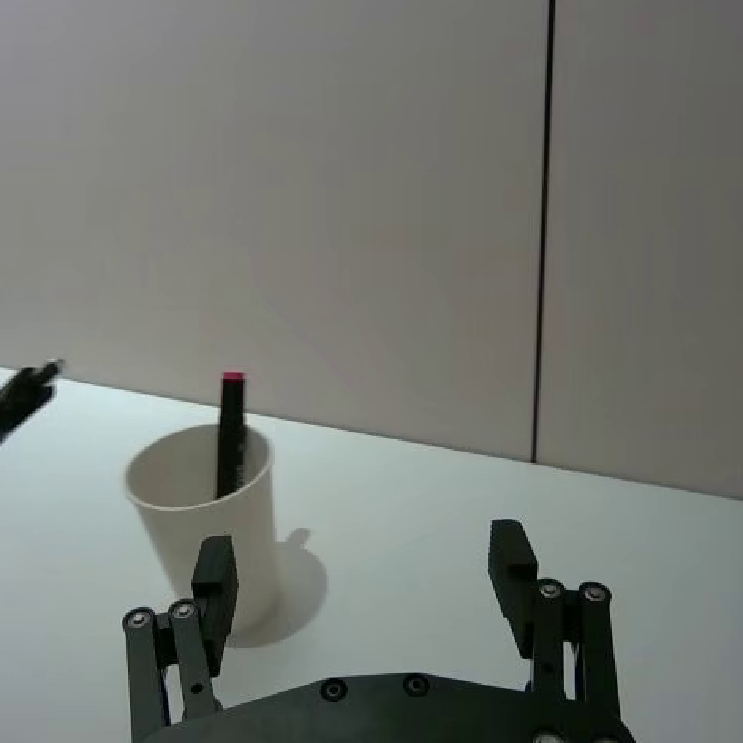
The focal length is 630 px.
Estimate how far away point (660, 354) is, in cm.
44.2
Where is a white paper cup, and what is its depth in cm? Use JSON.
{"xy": [173, 475], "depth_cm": 40.1}
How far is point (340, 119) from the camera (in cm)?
47.2
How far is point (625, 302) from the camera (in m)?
0.437
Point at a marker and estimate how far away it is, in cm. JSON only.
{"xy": [233, 380], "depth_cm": 39.2}
